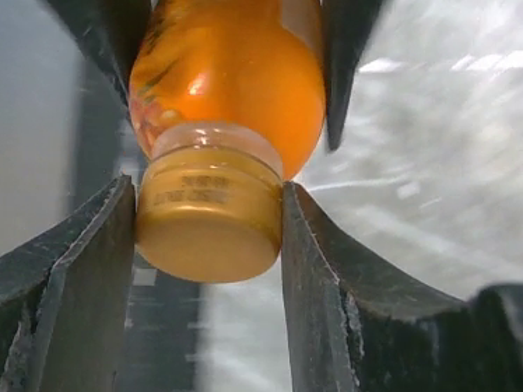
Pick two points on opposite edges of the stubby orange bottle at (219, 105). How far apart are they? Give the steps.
Real size ≈ 5.9 cm
Edges: (130, 105), (325, 105)
Size in the image = 325 − 130 = 195 px
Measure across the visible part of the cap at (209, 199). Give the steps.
Real size ≈ 3.8 cm
Edges: (209, 144), (209, 282)
Size in the image = 282 − 144 = 138 px
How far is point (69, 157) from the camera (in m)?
0.431
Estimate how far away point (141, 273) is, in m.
0.392
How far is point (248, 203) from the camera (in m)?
0.134
